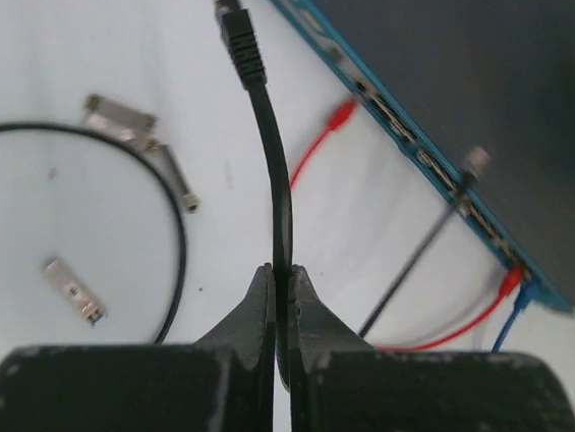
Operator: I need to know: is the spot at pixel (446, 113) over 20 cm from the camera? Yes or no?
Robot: Yes
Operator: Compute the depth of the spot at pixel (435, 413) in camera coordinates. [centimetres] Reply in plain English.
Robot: That's 3.0 cm.
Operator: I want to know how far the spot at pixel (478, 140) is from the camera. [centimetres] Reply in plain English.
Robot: I'd say 36.9 cm.
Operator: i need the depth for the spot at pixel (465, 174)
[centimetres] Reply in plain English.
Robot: It's about 36.3 cm away.
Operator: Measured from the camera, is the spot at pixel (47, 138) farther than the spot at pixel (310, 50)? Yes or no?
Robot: No
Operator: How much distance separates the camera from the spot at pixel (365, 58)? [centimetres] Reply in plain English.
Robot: Looks like 33.7 cm.
